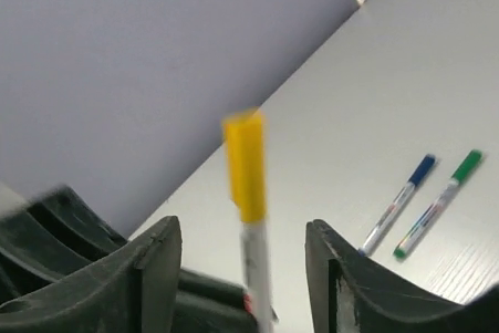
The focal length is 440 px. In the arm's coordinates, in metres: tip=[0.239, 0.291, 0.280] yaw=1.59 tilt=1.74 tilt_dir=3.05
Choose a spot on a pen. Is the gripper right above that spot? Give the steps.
Pen: at (257, 287)
Spot straight below the gripper: below the picture
Gap right in the picture ~ -0.016 m
Gap up in the picture ~ -0.002 m
Picture right, in the arm's axes = (cos(yaw), sin(yaw)) = (cos(1.59), sin(1.59)) = (-0.019, 1.000)
Picture up, in the arm's axes = (-sin(yaw), cos(yaw)) = (-1.000, -0.019)
Move = gap right * picture right + gap up * picture up = -0.016 * (-0.019, 1.000) + (-0.002) * (-1.000, -0.019) = (0.002, -0.016) m
Target = tip + move = (0.239, 0.291) + (0.002, -0.016) = (0.241, 0.275) m
Length of the move = sqrt(0.002**2 + (-0.016)**2) = 0.016 m
Lined up (within 0.02 m)? 0.016 < 0.02, so yes
